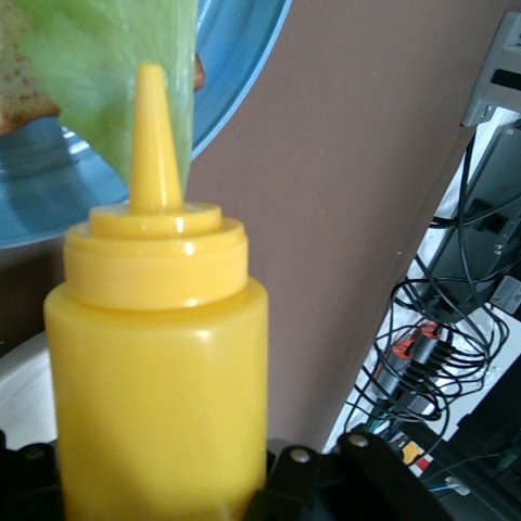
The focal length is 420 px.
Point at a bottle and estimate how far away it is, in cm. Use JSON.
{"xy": [159, 358], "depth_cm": 7.7}
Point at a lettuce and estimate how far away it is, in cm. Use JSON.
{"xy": [110, 65], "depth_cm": 10.0}
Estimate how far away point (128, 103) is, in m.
0.102
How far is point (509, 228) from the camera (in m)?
0.448
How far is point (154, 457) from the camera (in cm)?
8.0
